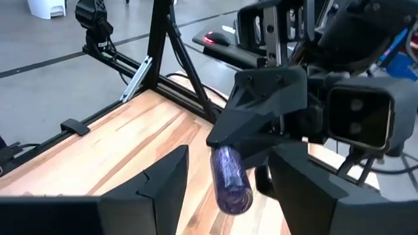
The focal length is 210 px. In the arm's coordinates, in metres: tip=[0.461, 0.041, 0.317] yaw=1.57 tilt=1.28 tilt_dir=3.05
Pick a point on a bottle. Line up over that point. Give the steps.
Bottle: at (230, 176)
Going straight down, the gripper lands at: (227, 158)
Error right in the picture ≈ 0.000 m
Error up in the picture ≈ -0.013 m
Picture right, in the arm's axes = (cos(yaw), sin(yaw)) = (cos(1.57), sin(1.57)) = (0.001, 1.000)
Picture up, in the arm's axes = (-sin(yaw), cos(yaw)) = (-1.000, 0.001)
Move = error right × picture right + error up × picture up = 0.000 × (0.001, 1.000) + (-0.013) × (-1.000, 0.001) = (0.013, 0.000) m
New position = tip + move = (0.461, 0.041) + (0.013, 0.000) = (0.474, 0.041) m
Distance to move = √(0.013² + 0.000²) = 0.013 m
Already lined up (within 0.02 m)? 0.013 < 0.02, so yes
